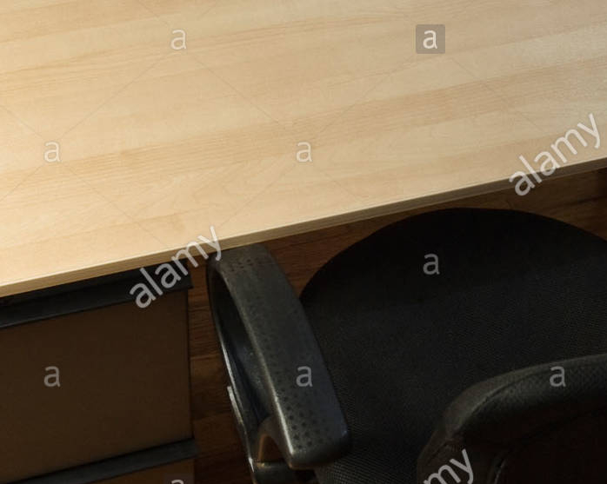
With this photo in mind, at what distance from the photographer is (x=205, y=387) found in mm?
2238

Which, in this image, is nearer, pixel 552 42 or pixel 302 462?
pixel 302 462

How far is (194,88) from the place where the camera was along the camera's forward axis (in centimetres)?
152

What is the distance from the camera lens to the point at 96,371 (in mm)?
1516

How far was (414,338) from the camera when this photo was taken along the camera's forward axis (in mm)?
1566

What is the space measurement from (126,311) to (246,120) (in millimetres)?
282

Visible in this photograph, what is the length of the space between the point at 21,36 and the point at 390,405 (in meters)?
0.68

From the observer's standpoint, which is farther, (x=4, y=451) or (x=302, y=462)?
(x=4, y=451)

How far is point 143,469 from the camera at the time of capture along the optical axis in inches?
65.7

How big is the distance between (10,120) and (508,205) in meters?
1.36

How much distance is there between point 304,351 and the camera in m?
1.24

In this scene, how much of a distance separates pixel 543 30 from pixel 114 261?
693mm

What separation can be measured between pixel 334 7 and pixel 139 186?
0.42 metres

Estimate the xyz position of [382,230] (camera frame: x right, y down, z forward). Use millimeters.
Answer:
(114, -16, 1714)

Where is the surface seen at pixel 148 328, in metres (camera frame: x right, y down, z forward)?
(-0.20, 0.11, 1.48)

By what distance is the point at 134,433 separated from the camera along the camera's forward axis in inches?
64.6

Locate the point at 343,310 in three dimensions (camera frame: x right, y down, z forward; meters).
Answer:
(0.05, 0.09, 1.60)

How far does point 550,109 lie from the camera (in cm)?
152

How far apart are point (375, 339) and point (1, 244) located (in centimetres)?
51

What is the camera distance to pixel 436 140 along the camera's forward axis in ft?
4.86
